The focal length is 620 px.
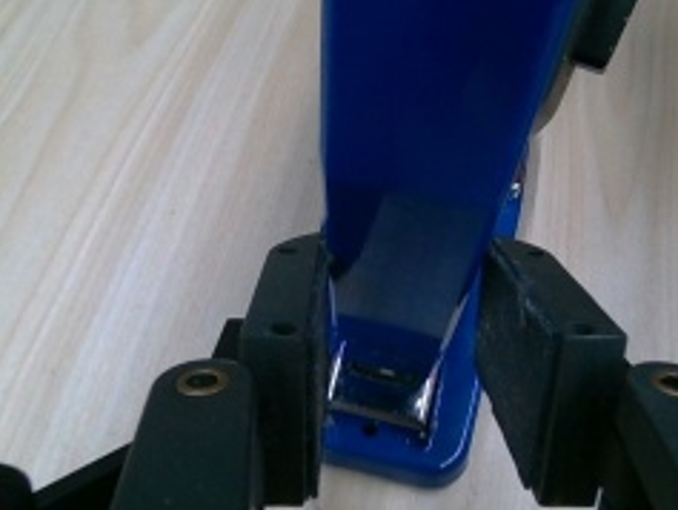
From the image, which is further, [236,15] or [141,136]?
[236,15]

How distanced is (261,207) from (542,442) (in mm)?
135

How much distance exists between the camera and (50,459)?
155mm

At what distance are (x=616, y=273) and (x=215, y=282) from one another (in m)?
0.119

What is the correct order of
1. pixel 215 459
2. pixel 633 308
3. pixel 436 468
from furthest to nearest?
pixel 633 308, pixel 436 468, pixel 215 459

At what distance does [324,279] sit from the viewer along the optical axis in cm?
9.4

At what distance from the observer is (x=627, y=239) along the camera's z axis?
0.189 metres

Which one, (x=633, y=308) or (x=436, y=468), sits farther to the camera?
(x=633, y=308)

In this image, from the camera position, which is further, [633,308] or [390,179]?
[633,308]

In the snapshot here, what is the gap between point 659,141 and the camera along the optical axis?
21.1cm

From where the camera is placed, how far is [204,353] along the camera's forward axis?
0.556 feet

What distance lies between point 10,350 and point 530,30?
0.526 ft

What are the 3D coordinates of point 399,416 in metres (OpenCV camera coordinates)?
(0.014, 0.038, 0.144)

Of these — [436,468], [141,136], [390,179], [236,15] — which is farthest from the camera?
[236,15]

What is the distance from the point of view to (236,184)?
20.2 centimetres

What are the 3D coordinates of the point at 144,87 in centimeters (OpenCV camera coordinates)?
(-6.8, -5.9, 22.6)

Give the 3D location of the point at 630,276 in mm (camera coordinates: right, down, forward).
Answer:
(87, 7, 182)

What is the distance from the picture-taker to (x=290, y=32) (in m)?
0.241

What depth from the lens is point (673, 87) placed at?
225 mm

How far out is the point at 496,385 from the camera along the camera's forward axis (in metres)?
0.092

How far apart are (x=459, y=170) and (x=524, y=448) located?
38mm

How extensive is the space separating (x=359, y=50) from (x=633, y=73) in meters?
0.197
